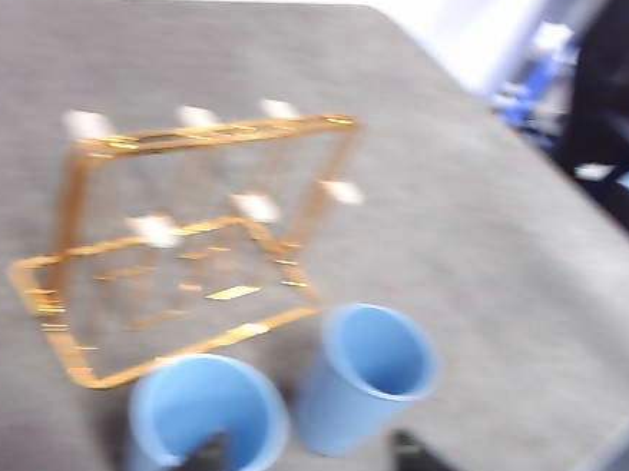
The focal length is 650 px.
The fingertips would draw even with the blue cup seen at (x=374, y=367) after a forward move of 35cm.
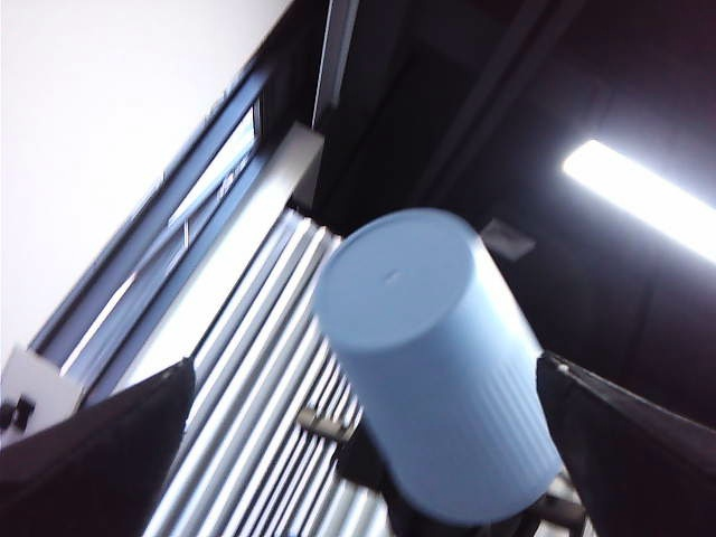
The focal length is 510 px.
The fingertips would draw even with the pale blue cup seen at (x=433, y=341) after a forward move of 2cm.
